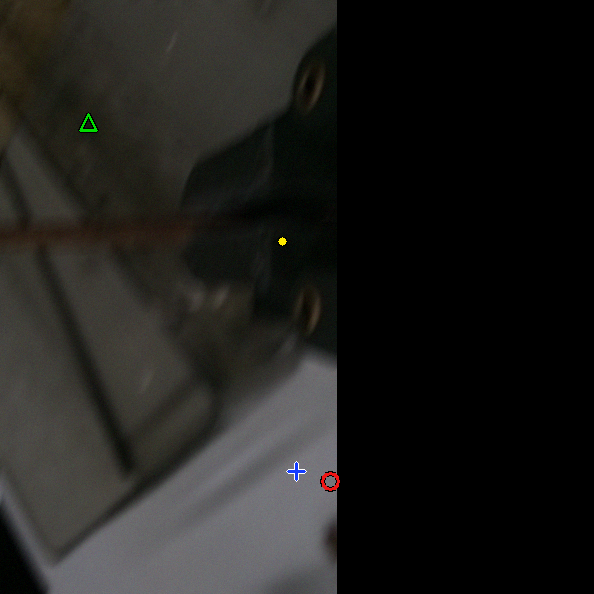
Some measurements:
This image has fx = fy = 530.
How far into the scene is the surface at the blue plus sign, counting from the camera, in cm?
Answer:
26.2cm
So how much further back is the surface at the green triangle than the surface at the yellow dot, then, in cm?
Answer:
15.5cm
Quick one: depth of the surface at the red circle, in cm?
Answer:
25.2cm
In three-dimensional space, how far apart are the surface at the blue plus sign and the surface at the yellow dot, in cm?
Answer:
21.9cm
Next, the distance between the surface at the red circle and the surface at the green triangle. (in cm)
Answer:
20.0cm
